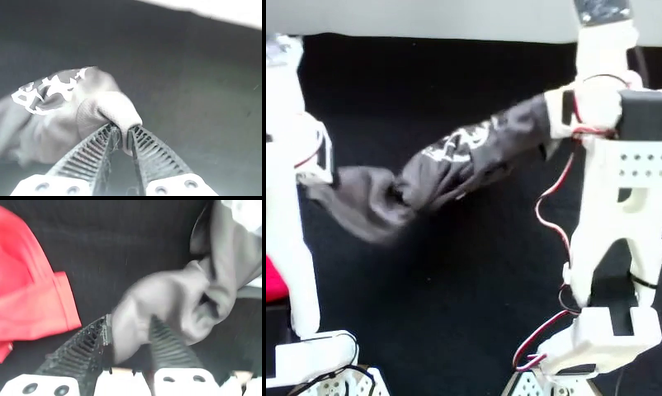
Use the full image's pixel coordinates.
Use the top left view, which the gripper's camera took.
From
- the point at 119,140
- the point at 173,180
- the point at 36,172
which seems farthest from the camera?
the point at 36,172

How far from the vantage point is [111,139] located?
0.12 m

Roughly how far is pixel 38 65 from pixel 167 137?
11.18 inches

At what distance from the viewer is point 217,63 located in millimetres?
405

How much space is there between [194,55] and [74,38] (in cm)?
25.5

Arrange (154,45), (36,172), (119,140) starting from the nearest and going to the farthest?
(119,140) → (36,172) → (154,45)

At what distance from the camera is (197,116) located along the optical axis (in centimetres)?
37.3

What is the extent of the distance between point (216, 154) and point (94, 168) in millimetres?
332

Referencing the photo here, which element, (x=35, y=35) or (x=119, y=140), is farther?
(x=35, y=35)

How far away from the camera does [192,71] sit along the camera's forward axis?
15.55 inches

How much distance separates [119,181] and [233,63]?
13.29 inches

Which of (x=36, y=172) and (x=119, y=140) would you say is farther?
(x=36, y=172)

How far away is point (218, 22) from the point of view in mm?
430

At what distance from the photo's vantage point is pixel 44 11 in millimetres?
394

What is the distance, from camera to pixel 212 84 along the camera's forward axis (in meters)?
0.39

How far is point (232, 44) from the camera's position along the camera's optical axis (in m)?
0.42

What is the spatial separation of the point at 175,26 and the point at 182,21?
21mm

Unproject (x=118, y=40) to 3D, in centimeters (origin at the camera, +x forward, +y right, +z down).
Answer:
(39.5, -2.7, -12.1)

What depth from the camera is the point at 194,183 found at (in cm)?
7.8

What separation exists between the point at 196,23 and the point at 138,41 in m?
0.14

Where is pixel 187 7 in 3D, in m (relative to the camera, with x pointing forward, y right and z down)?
(0.430, 0.129, -0.206)

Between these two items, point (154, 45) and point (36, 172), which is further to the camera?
point (154, 45)

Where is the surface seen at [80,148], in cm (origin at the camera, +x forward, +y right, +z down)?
(10.2, -2.7, 2.7)
